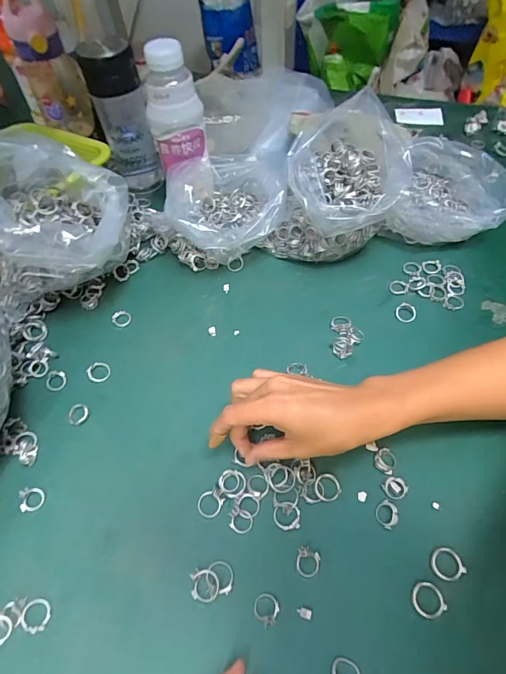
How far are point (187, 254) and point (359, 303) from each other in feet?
0.721

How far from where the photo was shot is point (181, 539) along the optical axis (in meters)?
0.322

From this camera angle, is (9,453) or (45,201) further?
(45,201)

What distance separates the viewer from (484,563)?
29.8cm

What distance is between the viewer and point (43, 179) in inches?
16.58

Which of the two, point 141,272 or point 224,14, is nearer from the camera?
point 141,272

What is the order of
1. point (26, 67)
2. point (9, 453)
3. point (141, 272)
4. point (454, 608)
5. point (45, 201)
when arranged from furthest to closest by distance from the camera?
1. point (26, 67)
2. point (141, 272)
3. point (45, 201)
4. point (9, 453)
5. point (454, 608)

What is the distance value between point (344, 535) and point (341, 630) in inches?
2.46

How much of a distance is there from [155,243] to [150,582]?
383mm

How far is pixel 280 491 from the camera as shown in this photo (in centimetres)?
33.8

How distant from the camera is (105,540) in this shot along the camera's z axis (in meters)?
0.326

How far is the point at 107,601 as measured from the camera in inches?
11.82

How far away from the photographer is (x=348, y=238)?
1.495 feet

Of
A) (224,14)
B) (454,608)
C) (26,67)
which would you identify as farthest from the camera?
(224,14)

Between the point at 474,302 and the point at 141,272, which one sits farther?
the point at 141,272

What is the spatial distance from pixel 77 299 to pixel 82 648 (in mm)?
342

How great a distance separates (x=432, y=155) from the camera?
0.485 meters

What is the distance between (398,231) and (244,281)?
8.09 inches

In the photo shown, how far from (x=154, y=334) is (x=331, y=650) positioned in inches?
12.91

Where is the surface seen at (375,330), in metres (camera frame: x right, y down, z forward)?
(0.133, -0.007, 0.432)

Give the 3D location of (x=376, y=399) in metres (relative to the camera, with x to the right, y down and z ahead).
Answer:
(0.092, 0.046, 0.296)

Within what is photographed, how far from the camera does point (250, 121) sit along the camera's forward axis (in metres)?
0.625

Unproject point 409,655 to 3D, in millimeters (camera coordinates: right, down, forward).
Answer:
(107, 219, 273)
